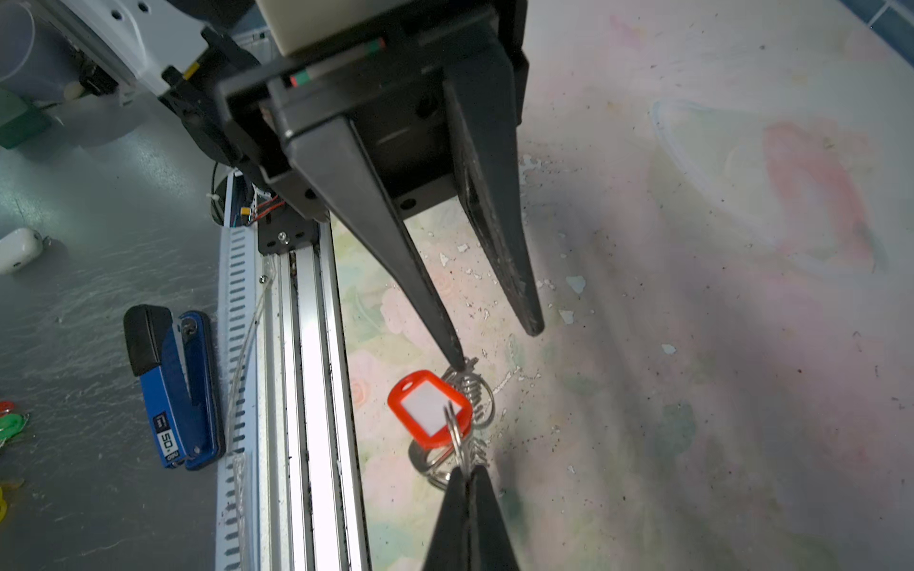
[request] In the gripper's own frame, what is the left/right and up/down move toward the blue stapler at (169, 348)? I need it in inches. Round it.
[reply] Left: 11 inches and down: 4 inches.
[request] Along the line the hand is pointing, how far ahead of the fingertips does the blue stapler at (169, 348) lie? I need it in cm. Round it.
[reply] Around 20 centimetres.
